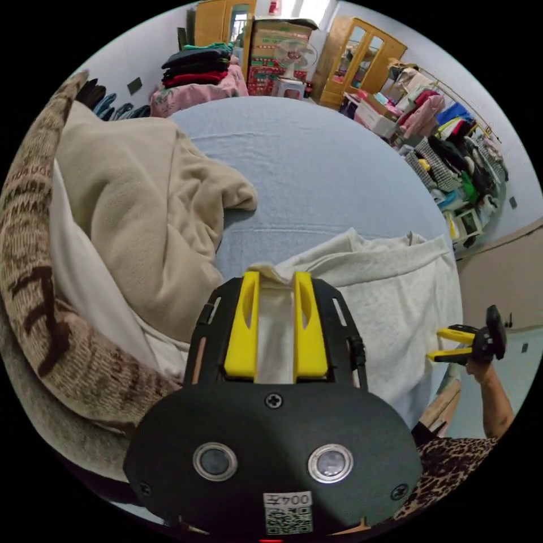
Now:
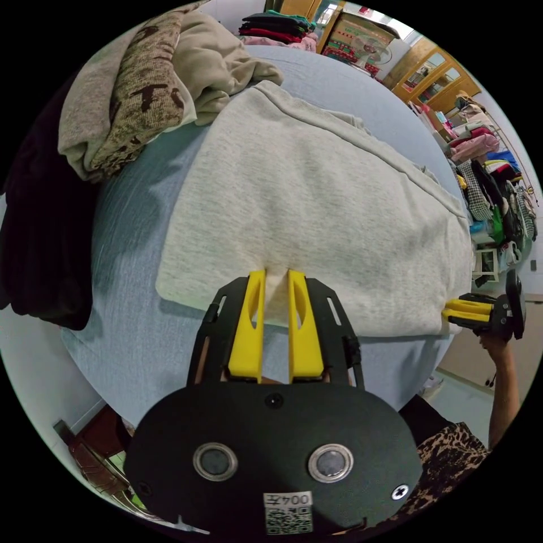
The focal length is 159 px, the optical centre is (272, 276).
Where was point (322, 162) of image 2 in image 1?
hidden
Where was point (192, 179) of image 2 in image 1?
hidden
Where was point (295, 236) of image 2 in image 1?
hidden
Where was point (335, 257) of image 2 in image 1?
hidden
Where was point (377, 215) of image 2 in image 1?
[375, 351]
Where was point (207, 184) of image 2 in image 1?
hidden
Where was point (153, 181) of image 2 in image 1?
hidden
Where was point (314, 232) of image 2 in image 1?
hidden
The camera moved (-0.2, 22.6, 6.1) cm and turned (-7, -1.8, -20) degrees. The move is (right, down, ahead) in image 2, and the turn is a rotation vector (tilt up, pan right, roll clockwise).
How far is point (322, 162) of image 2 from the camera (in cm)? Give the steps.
Match in image 1: hidden, so can't triangulate
Estimated depth: about 16.5 cm
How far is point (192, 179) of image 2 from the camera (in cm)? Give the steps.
Match in image 1: hidden, so can't triangulate
Estimated depth: about 12.1 cm
